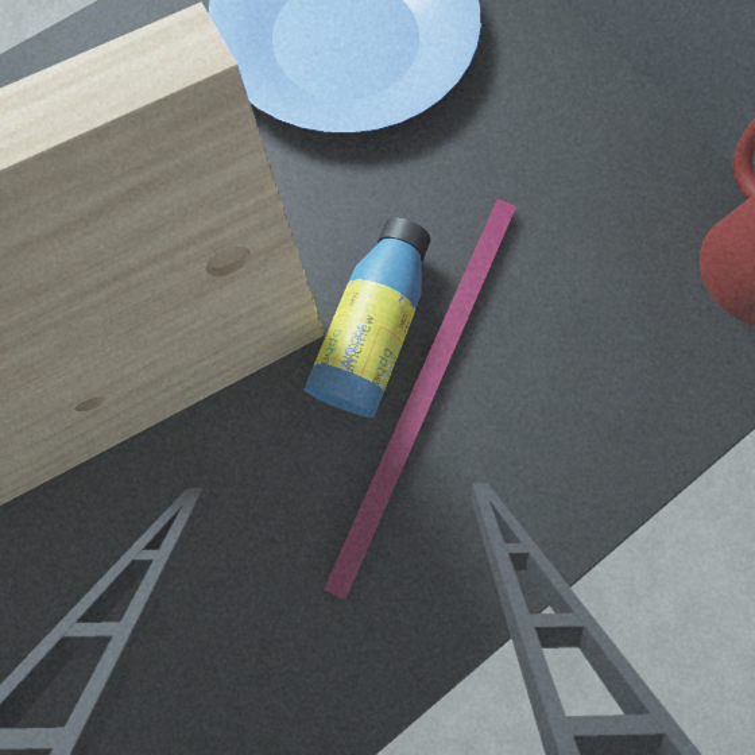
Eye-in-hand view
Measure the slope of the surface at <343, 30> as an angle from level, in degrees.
0°
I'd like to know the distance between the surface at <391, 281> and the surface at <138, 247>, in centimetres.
15cm
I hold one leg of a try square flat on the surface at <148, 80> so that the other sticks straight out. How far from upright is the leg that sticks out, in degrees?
0°
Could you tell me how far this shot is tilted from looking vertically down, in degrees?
13°
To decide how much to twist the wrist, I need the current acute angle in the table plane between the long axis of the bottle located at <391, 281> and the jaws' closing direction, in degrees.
68°
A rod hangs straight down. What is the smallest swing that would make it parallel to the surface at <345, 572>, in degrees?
90°
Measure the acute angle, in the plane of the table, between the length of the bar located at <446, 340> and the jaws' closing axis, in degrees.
65°
